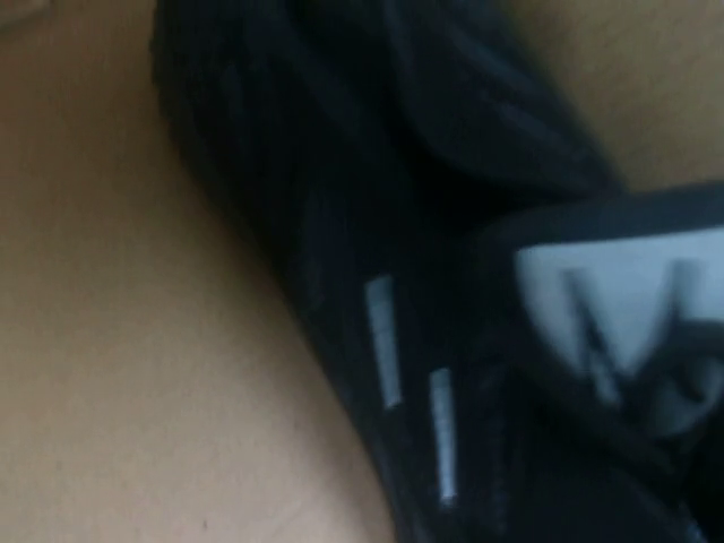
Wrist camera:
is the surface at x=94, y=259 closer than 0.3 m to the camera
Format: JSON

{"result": true}

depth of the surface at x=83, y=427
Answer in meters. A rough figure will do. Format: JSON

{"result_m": 0.17}

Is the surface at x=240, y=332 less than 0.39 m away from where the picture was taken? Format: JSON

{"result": true}

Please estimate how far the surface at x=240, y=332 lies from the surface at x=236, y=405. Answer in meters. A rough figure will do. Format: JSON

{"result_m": 0.02}

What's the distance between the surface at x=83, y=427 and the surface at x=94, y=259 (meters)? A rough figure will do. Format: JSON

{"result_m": 0.04}

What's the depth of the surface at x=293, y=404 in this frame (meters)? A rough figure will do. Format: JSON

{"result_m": 0.20}

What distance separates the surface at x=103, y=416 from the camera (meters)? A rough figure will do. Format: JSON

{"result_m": 0.18}

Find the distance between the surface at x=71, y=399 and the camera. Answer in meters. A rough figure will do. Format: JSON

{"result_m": 0.17}

